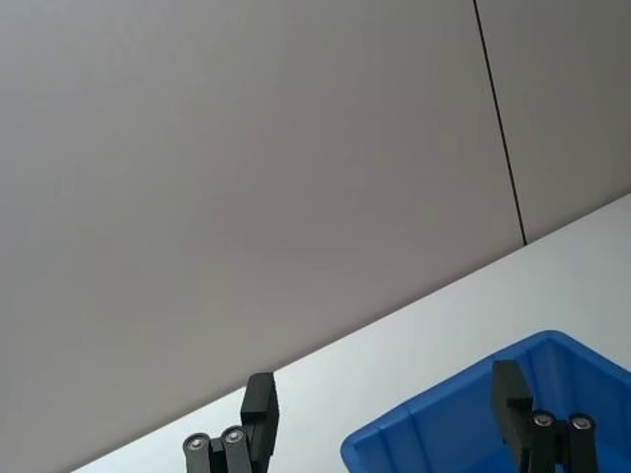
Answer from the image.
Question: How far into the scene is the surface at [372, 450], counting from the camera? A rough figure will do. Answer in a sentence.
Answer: It's roughly 348mm from the lens.

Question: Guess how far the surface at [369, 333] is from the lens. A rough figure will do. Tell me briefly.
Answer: 587mm from the camera.

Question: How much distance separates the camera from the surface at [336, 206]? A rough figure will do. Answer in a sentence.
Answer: I'd say 578mm.

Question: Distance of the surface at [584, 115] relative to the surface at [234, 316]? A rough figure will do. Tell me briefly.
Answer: approx 505mm

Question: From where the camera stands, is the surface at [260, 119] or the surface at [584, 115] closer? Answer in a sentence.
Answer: That would be the surface at [260, 119].

